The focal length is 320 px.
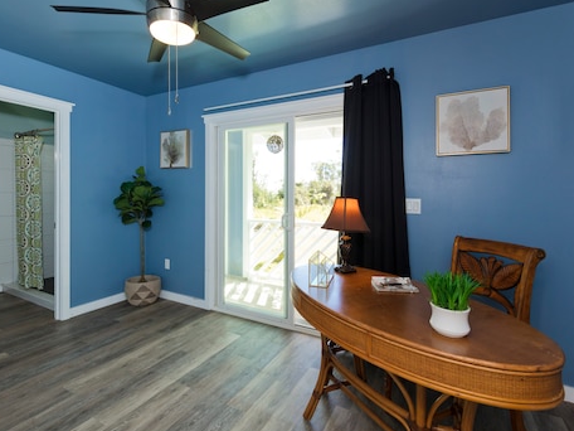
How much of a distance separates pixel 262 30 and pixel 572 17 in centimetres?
201

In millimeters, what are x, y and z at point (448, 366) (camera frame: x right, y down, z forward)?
(514, 487, 1111)

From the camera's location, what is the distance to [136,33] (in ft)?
7.75

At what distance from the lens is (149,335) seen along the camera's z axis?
9.42 ft

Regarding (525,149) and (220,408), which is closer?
(220,408)

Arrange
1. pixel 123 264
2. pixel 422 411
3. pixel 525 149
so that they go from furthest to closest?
pixel 123 264 → pixel 525 149 → pixel 422 411

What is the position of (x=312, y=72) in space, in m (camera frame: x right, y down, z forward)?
(0.22, -1.33, 3.01)

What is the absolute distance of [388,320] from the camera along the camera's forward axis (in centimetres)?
139

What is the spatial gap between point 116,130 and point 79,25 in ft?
5.06

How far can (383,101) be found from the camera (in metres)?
2.65

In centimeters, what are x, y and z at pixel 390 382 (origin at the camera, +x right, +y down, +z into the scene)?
(64, 105, 212)

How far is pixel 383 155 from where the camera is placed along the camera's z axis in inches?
104

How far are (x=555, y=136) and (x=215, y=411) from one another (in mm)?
2800

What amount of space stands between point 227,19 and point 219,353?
8.49 ft

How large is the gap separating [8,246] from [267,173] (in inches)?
149

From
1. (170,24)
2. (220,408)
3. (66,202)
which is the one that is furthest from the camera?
(66,202)

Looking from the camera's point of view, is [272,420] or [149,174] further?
[149,174]

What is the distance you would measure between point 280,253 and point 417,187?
4.83ft

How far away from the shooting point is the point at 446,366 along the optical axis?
1115 mm

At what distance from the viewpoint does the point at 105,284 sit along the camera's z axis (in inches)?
140

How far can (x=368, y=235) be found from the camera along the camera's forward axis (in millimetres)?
2711

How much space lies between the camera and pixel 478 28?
2.48 m
